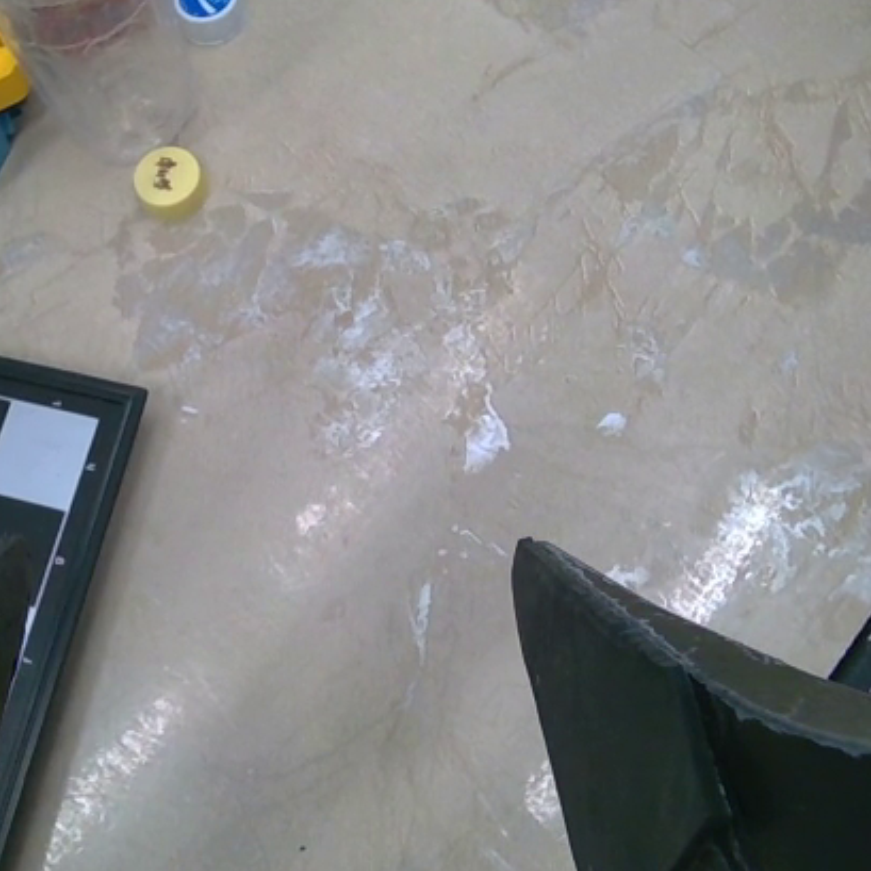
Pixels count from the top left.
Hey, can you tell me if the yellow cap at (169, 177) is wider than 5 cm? No
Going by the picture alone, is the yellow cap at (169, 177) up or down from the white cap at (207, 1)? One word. Down
